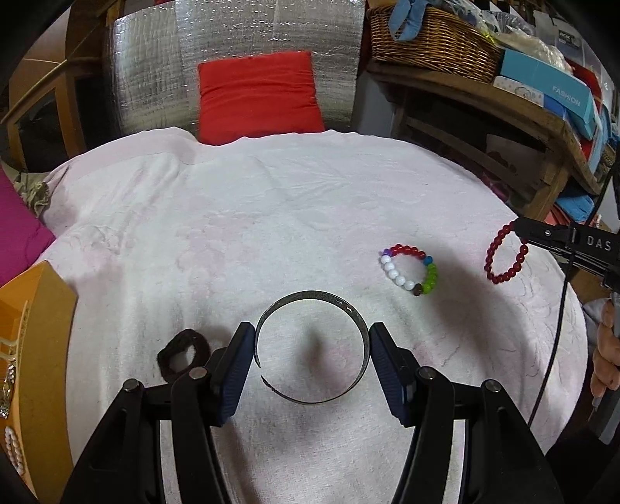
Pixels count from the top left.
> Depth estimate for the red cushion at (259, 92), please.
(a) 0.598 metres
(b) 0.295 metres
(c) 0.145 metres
a
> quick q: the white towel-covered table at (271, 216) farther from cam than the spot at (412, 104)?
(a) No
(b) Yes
a
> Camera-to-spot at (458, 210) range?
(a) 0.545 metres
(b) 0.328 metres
b
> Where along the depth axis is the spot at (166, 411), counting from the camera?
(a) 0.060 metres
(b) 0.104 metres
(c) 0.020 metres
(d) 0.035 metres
a
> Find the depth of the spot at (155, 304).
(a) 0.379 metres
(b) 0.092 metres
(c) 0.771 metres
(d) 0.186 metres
d
